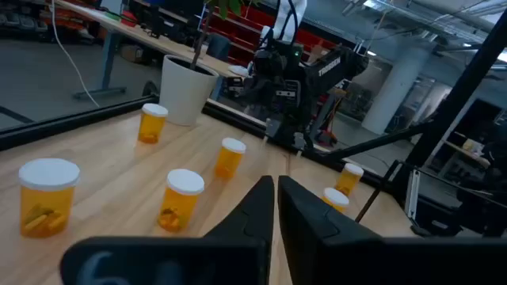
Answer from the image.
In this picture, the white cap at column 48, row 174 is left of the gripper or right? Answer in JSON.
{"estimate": "left"}
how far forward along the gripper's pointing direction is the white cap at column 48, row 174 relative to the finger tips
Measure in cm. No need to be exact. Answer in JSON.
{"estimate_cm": 11}
